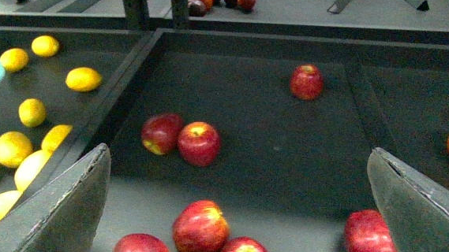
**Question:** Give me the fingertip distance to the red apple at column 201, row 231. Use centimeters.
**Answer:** 38.5

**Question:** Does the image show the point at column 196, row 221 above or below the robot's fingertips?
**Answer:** below

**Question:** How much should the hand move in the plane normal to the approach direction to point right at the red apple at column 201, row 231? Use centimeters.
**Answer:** left by 2.5 and down by 32.6

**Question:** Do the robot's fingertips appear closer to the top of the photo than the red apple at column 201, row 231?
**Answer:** yes

